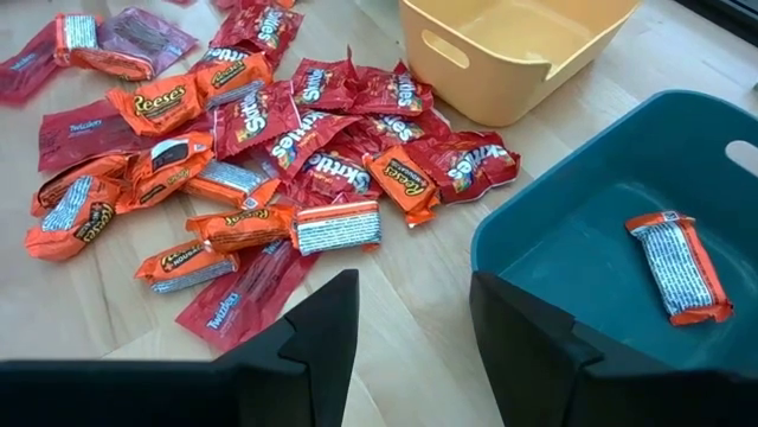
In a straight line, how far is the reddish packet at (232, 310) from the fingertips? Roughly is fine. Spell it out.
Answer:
one hundred seventy-one millimetres
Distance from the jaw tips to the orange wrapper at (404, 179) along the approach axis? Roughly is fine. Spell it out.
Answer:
one hundred seventy-three millimetres
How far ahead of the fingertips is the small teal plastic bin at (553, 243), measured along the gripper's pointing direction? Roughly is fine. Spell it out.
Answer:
one hundred forty-nine millimetres
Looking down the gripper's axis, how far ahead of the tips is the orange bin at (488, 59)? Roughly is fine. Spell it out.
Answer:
one hundred eighty-six millimetres
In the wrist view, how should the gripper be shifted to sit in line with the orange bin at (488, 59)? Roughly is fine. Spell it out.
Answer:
right: sixty-two millimetres, up: sixty-three millimetres
